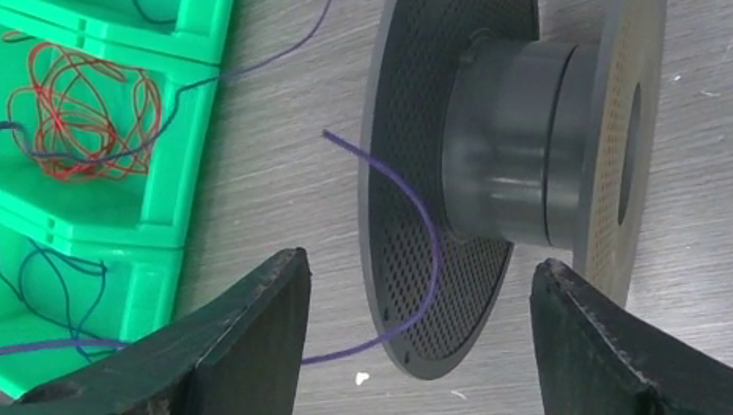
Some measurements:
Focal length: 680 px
Now find how far the spot at pixel (106,170) is from the spot at pixel (581,252). Give it in inches. A rough figure will do. Number only.
16
What distance separates the spot at pixel (650,272) from the camera? Give it in inches. A rough figure will do. Number only.
14
Can you tell if the spot at pixel (115,252) is closer to the camera than the spot at pixel (106,170)?
yes
